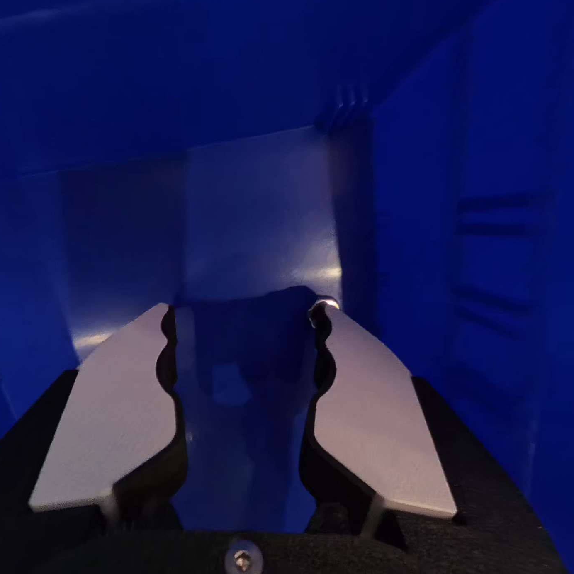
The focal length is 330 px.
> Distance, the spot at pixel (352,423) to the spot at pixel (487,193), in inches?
2.4 inches
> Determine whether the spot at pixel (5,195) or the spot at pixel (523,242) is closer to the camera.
the spot at pixel (523,242)
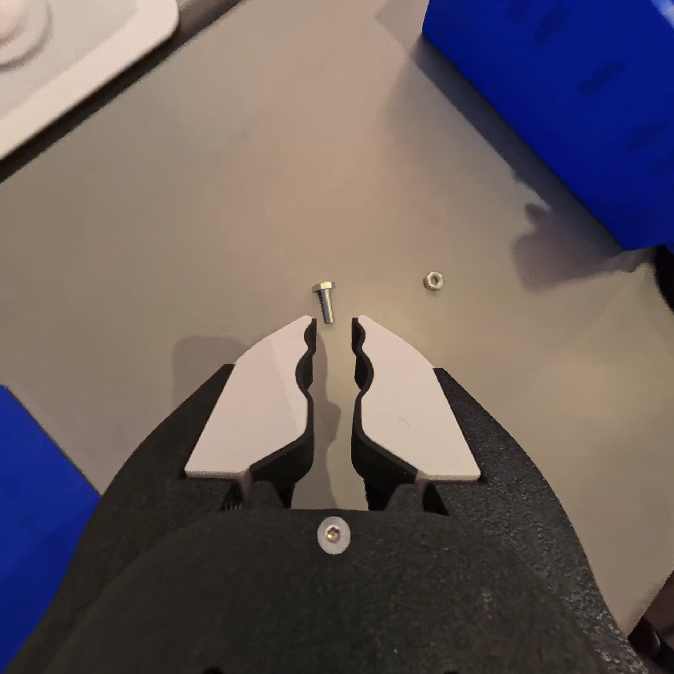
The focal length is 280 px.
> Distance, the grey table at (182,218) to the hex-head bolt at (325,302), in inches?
4.8 inches
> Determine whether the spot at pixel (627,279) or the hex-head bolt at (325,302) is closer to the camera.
the hex-head bolt at (325,302)
